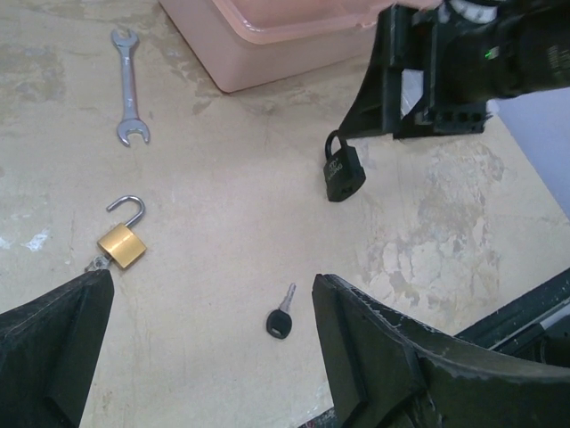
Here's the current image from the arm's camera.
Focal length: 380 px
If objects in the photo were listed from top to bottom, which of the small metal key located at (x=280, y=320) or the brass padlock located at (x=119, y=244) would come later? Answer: the small metal key
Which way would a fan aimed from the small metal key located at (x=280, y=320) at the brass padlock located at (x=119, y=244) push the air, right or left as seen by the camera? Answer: left
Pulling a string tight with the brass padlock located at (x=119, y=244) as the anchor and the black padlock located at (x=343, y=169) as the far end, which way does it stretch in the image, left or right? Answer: right
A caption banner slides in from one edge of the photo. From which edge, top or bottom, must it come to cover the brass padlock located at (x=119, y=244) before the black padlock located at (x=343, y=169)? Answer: bottom
